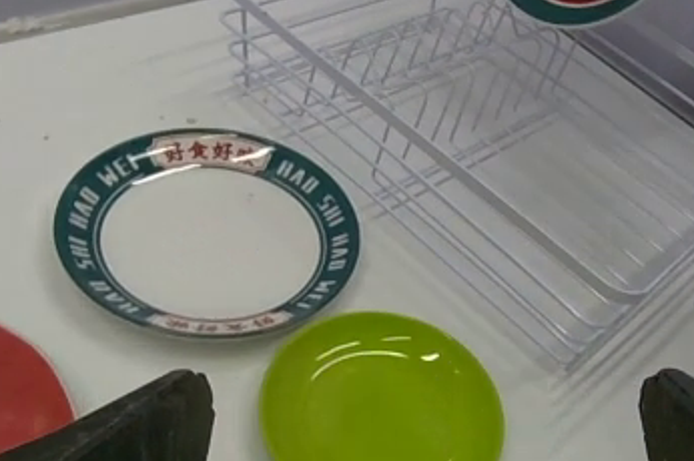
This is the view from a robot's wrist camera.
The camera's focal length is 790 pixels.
If the robot turned its wrist camera as little as possible so that the dish rack at pixel x=564, y=165 ended up dead centre, would it turn left or right?
Right.
After spinning the image a full circle, would the teal-rimmed plate at pixel x=213, y=235 lie left or right of centre?
Left.
